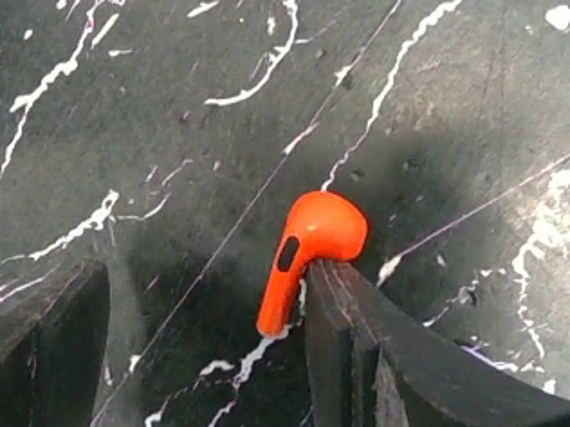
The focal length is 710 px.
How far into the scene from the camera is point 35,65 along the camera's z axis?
0.167 meters

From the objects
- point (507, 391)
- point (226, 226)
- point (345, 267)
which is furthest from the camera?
point (226, 226)

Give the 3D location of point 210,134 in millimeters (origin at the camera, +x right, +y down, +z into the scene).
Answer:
(-17, -18, 159)

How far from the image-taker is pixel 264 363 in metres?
0.159

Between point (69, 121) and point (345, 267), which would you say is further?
point (69, 121)

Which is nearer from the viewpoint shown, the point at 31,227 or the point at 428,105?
the point at 428,105

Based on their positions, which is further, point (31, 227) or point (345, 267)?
point (31, 227)

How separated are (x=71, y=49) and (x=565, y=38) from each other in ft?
0.357

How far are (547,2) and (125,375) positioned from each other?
0.403 feet

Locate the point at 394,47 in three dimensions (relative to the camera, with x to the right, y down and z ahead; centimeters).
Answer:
(2.3, -3.5, 15.0)

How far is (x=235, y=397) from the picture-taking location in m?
0.161

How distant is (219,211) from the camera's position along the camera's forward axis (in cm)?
15.9

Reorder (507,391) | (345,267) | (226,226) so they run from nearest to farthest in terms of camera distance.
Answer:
(507,391), (345,267), (226,226)

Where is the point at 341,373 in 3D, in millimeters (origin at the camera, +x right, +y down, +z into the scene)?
(8, 23, 103)

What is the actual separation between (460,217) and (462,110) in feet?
0.072

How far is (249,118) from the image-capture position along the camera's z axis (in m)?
0.157

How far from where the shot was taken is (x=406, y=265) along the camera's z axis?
0.497ft

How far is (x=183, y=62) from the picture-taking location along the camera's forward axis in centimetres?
15.9

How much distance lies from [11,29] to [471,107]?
0.109 m

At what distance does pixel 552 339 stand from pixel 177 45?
4.00 inches

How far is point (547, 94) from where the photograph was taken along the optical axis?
14.4 centimetres

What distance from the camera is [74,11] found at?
0.539 ft

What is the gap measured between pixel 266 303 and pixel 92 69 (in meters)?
0.068
